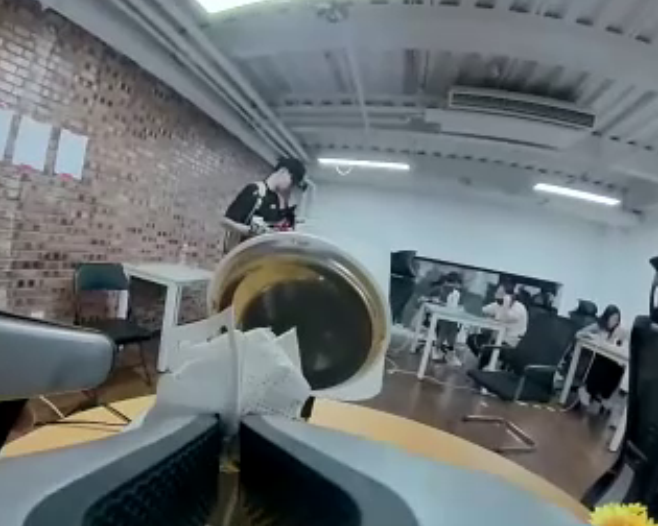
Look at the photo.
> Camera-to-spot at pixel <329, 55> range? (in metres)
Approximately 2.71 m
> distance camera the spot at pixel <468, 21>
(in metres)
Approximately 1.87 m
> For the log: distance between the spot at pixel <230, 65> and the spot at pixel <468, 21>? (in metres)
Approximately 1.84 m
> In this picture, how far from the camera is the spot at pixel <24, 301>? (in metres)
Approximately 1.34 m
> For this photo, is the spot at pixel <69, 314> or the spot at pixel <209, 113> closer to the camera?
The spot at pixel <69, 314>
